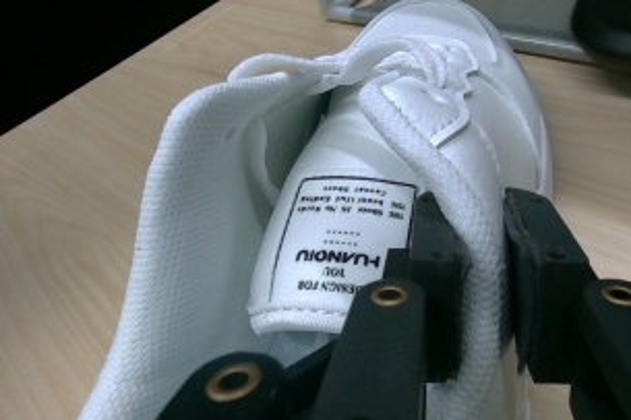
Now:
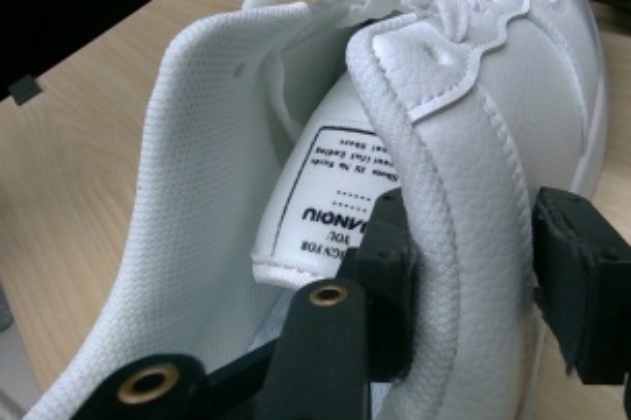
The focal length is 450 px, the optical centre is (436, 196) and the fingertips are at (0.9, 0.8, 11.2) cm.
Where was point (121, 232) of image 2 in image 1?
[102, 314]
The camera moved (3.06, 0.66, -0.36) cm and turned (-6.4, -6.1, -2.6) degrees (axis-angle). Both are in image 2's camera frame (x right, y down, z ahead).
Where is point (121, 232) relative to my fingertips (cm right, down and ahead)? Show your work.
Same point in image 1: (102, 314)
Lens distortion: small
Without the rotation = (102, 314) rotated by (6.4, 6.1, 2.6) degrees = (173, 243)
Shift in x = 173 - 121 = 52 px
Pixels from centre = 173 - 436 = -263 px
Depth = (focal length * move right - pixels from centre * move ahead) / shift = (450 * 3.06 - (-263) * (-0.36)) / 52 = (1377 - 94.68) / 52 = 1282.32 / 52 = 24.7 cm
Right of the camera ~ -17.5 cm
Down from the camera ~ 2.0 cm
From the fingertips = (right, down, depth) - fingertips = (-17.5, 2.0, 24.7) - (0.9, 0.8, 11.2) = (-18.4, 1.2, 13.5) cm
Between the fingers? no
